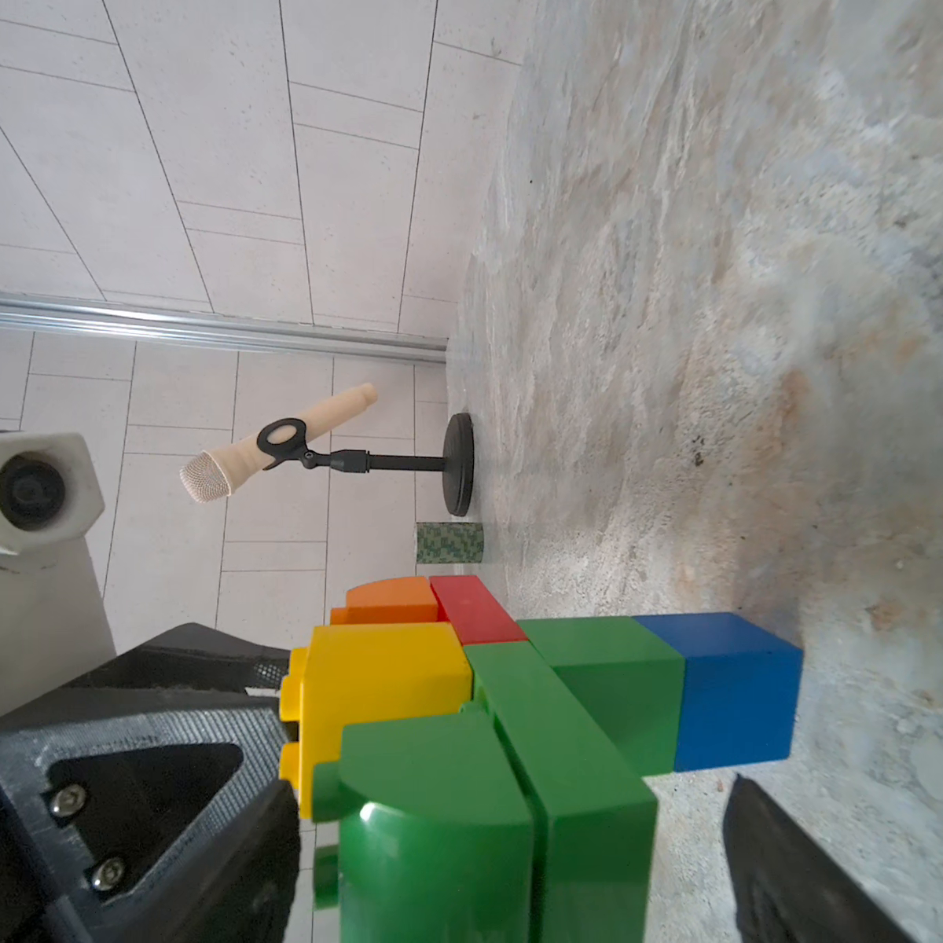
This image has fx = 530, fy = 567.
From the camera's view, the yellow brick located at column 372, row 673 is located, with respect to the hand, on the left.
The move from the yellow brick located at column 372, row 673 to the red bar located at column 482, row 623 in camera left/right, up/down and forward/back is 2 cm to the right, 0 cm up and 3 cm forward.
The small green brick located at column 618, row 665 is, relative to the gripper in this image, on the right.
Horizontal side of the blue brick located at column 743, row 665 where the fingertips appear: left
